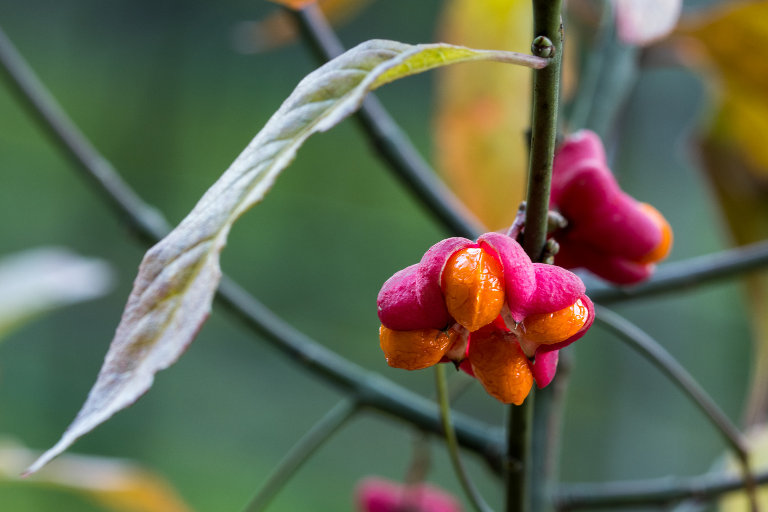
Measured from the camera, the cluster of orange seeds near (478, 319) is 3.2 inches away.
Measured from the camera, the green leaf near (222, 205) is 3.1 inches away.
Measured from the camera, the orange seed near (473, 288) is 3.2 inches away.
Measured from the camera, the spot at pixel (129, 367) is 3.0 inches away.
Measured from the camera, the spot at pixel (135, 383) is 3.0 inches away.
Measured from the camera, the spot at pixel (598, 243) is 4.4 inches away.
